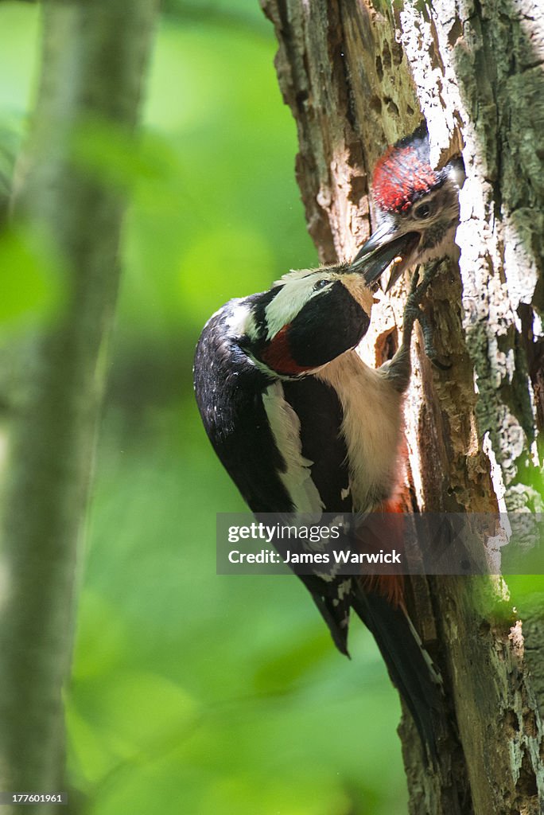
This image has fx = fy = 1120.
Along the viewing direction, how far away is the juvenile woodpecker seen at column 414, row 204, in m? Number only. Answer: 0.406
